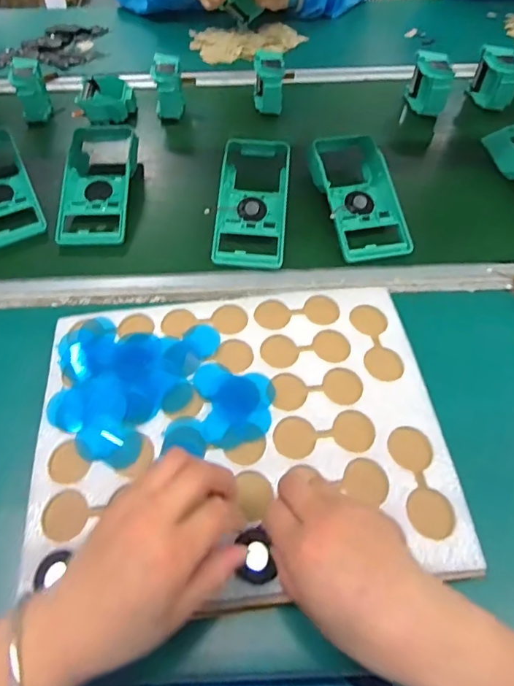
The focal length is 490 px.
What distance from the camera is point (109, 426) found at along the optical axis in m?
0.412

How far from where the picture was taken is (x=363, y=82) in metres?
0.740

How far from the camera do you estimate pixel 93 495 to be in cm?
38.9

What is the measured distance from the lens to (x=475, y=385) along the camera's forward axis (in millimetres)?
489

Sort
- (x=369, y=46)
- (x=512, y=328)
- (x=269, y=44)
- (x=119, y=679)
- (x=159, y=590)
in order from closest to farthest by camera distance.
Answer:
(x=159, y=590)
(x=119, y=679)
(x=512, y=328)
(x=269, y=44)
(x=369, y=46)

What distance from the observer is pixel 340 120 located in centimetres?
77.5

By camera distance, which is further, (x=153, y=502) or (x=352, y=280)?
(x=352, y=280)

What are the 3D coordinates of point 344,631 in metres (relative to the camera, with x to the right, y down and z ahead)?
(0.045, 0.148, 0.291)

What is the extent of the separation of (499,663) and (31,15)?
1.235 metres

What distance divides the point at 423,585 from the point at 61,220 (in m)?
0.498

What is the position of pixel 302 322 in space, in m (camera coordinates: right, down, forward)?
(0.042, -0.022, 0.469)

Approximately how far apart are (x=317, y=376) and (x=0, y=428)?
0.557 metres

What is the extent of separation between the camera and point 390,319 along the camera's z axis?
18.70 inches

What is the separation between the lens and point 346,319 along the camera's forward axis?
0.473 metres

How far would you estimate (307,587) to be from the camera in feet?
0.983

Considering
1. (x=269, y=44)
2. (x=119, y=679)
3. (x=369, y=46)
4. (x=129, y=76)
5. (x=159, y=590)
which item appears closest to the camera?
(x=159, y=590)

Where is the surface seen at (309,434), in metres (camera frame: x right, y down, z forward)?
(0.041, 0.070, 0.418)

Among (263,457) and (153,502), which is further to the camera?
(263,457)

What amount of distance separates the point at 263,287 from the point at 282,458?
19.1cm

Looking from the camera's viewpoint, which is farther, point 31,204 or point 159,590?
point 31,204

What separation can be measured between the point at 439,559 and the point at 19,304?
1.460 ft

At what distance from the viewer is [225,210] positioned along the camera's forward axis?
565 mm

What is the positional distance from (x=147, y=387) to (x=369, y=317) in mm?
215
